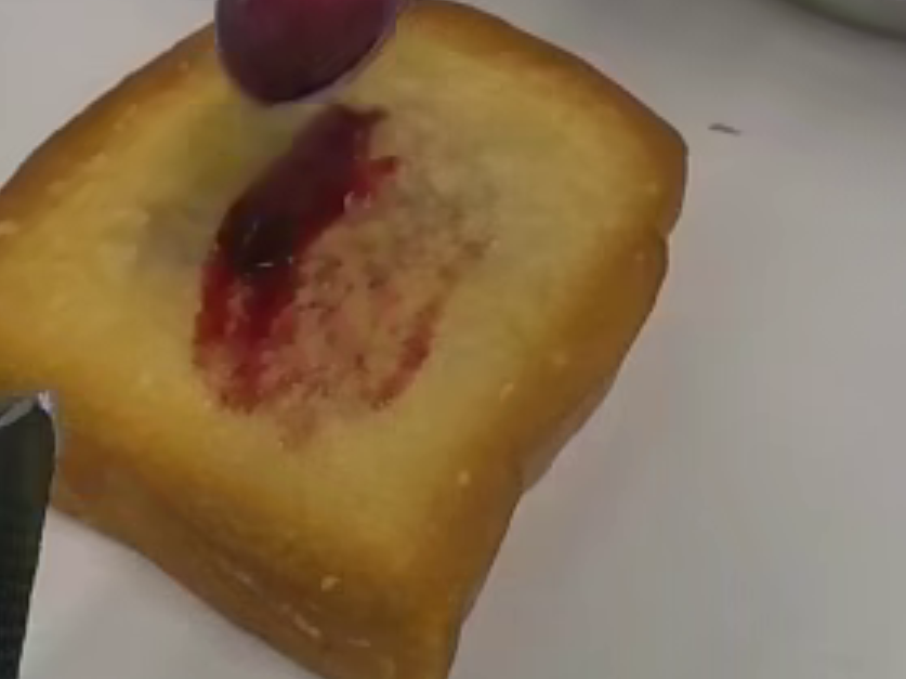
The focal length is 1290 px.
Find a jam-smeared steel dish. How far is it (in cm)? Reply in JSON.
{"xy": [319, 329], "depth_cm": 20.8}
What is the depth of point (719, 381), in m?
0.238
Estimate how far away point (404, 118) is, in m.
0.246
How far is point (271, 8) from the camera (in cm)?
20.3
